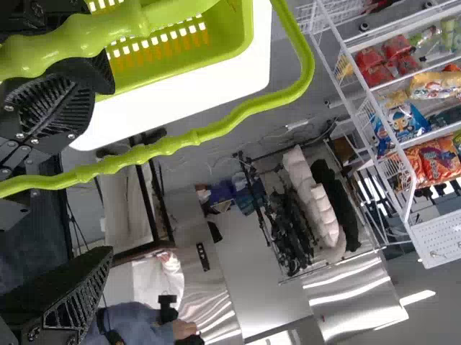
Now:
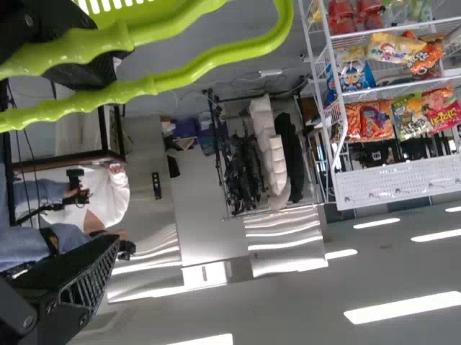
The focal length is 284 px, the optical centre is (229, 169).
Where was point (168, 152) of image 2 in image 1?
[208, 218]
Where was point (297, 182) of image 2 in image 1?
[351, 229]
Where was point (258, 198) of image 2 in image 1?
[312, 254]
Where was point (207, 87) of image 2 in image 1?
[237, 150]
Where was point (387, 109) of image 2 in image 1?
[449, 146]
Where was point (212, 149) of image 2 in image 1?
[250, 207]
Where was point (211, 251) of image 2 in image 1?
[271, 316]
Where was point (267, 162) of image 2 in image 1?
[313, 213]
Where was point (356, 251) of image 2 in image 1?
[433, 293]
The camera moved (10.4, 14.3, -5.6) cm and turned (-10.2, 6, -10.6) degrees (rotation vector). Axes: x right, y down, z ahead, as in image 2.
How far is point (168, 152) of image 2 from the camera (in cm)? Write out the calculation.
In image 1: (208, 218)
Lens distortion: small
With the camera's turn undone = (208, 218) rotated by (10.2, -6, 10.6) degrees = (174, 160)
Parallax in y = 160 - 152 = 8 px, too small to triangulate
Depth ≈ 498.5 cm
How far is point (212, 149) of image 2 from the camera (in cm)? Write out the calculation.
In image 1: (250, 207)
Lens distortion: small
With the camera's turn undone = (250, 207) rotated by (10.2, -6, 10.6) degrees = (218, 157)
Parallax in y = 157 - 149 = 8 px, too small to triangulate
Depth ≈ 439.3 cm
